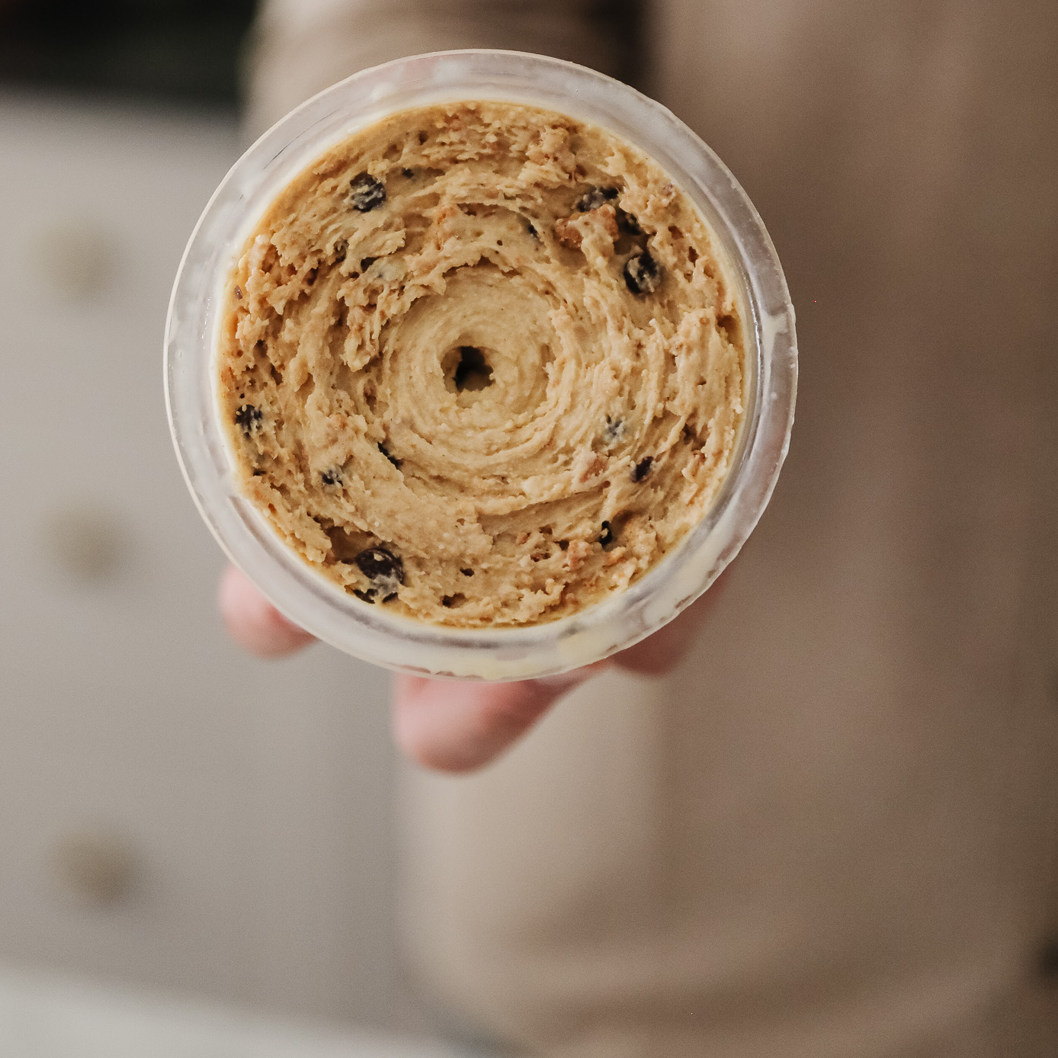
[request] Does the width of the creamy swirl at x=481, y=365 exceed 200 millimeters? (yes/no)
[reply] No
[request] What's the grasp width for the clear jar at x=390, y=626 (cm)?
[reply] 10 centimeters
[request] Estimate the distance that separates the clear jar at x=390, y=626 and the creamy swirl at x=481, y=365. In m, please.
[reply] 0.05 meters
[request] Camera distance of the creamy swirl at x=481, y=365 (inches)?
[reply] 12 inches
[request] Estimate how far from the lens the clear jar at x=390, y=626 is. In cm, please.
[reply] 32 centimeters
